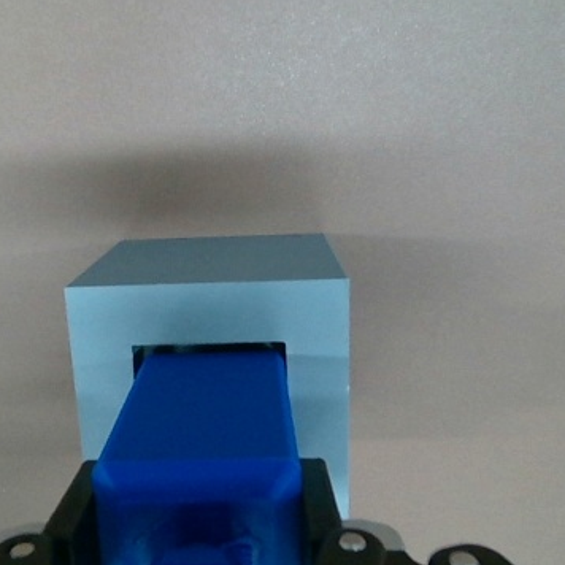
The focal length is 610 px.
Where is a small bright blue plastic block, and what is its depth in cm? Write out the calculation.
Pixel: (196, 478)
Opposite edges: (96, 495), (299, 495)
Size in pixels = 299 − 96 = 203 px
Real size ≈ 4.3 cm
Distance from the camera = focal length × real size ÷ size in pixels = 610 × 4.3 ÷ 203 = 12.9 cm
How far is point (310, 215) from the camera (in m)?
0.266
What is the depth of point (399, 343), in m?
0.277
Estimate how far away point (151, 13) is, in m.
0.248
